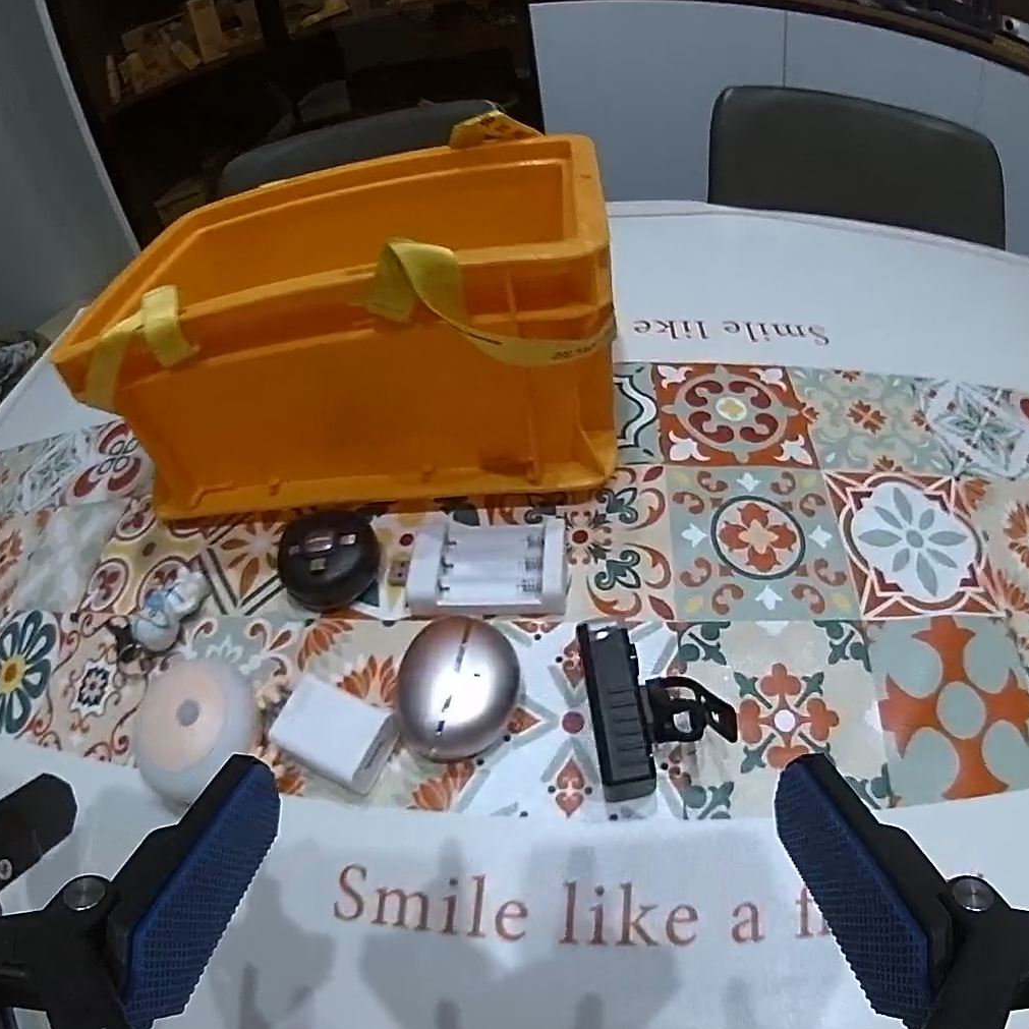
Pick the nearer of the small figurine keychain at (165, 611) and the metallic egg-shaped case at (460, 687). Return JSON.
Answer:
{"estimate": "metallic egg-shaped case"}
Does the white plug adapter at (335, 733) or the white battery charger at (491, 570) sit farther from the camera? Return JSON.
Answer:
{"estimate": "white battery charger"}
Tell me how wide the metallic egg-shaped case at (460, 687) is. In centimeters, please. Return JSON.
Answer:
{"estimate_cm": 5.1}
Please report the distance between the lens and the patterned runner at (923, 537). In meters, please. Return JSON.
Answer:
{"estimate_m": 0.294}
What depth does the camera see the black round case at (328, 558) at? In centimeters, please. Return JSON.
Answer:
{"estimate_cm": 29.8}
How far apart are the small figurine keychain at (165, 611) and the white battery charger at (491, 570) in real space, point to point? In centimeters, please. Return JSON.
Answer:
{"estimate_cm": 17.8}
